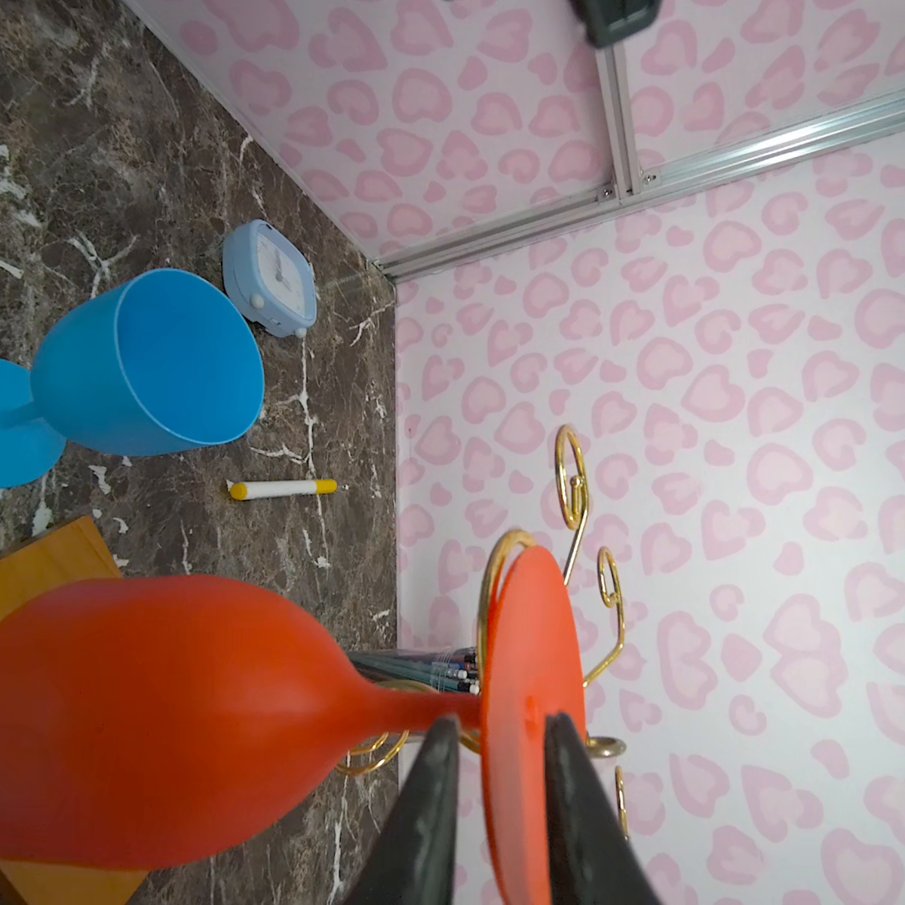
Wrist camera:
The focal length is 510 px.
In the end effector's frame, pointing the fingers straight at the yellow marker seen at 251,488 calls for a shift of 22.6 centimetres to the left and 14.9 centimetres down.
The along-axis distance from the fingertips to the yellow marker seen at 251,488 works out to 34.6 centimetres.
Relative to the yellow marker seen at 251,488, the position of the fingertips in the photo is lower.
